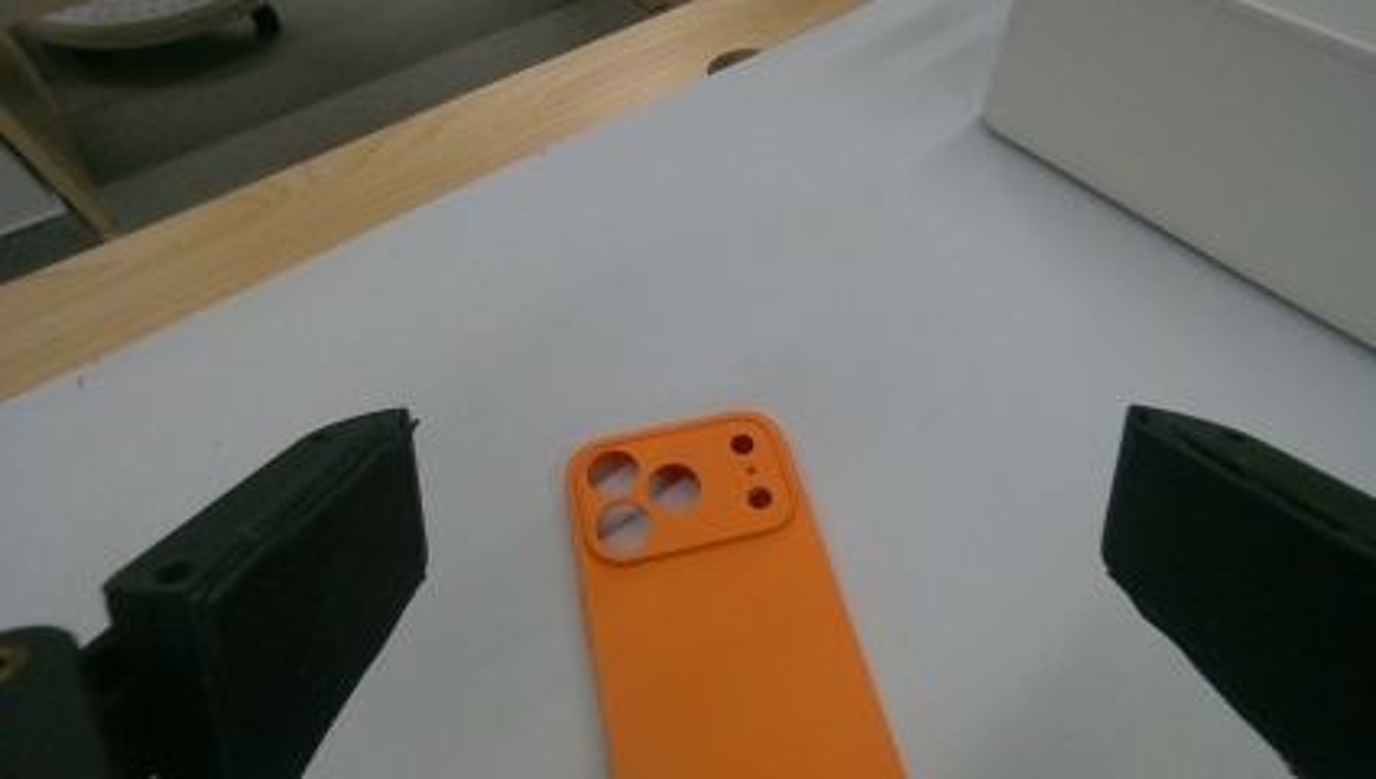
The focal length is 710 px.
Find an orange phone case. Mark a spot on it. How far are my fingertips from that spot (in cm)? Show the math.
Where the fingertips would meet: at (748, 436), depth ~ 11.4 cm
Orange phone case: at (731, 676), depth ~ 19.7 cm
Ahead = object depth - fingertip depth = 19.7 - 11.4 = 8.3 cm
Right of the fingertips ~ 0.2 cm
Down from the fingertips ~ 7.3 cm
Distance = sqrt(ahead**2 + right**2 + down**2) = sqrt(8.3**2 + 0.2**2 + 7.3**2) = 11.1 cm
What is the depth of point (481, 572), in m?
0.225
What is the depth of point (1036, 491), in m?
0.239
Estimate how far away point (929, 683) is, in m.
0.205
